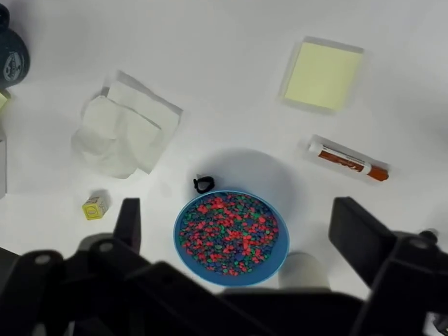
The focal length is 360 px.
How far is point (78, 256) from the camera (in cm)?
11.8
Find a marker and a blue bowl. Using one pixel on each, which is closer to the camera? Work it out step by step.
Marker: pixel (336, 157), depth ≈ 51.5 cm
Blue bowl: pixel (264, 271), depth ≈ 58.4 cm
Comparison: 51.5 < 58.4
Answer: marker
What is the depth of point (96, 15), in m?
0.528
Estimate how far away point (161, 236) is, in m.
0.669
